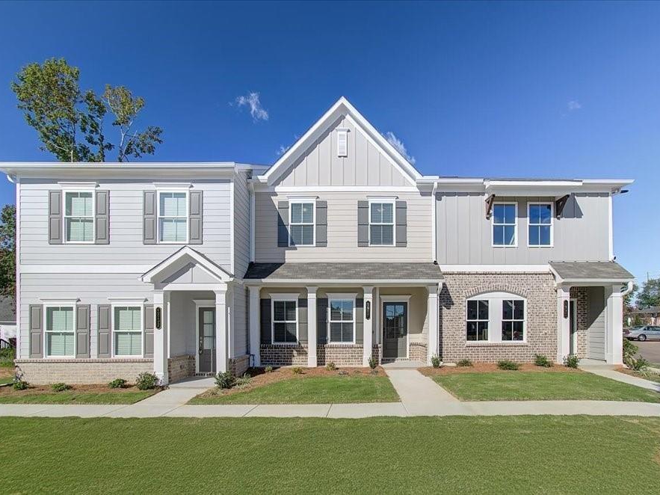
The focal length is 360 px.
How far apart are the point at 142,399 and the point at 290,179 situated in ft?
28.5

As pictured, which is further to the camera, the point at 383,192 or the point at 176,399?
the point at 383,192

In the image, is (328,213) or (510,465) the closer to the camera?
(510,465)

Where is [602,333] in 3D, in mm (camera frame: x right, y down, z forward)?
(10664, 3337, 13412)

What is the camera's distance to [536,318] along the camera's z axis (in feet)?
44.2

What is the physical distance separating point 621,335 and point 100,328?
1848 cm

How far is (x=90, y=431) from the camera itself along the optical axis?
289 inches

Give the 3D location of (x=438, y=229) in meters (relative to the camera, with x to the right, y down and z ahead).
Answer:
(4.30, -0.73, 13.95)

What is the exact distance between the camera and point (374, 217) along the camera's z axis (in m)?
14.0

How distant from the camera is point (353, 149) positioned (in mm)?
14178

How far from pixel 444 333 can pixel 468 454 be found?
8229mm

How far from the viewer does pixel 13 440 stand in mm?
6838

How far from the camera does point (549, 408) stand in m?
7.96

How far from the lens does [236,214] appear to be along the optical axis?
40.8 feet

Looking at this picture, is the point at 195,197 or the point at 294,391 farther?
the point at 195,197

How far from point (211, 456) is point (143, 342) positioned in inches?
285

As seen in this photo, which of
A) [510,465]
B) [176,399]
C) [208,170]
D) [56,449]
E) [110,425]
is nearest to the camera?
[510,465]

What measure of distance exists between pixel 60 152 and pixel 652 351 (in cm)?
3720

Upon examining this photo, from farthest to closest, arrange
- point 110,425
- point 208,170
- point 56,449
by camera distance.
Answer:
point 208,170 → point 110,425 → point 56,449

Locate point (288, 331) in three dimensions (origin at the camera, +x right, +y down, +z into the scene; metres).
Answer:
(-1.53, 3.19, 13.78)

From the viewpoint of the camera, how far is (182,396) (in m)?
10.1

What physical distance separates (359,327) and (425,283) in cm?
299

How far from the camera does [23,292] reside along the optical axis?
1212cm
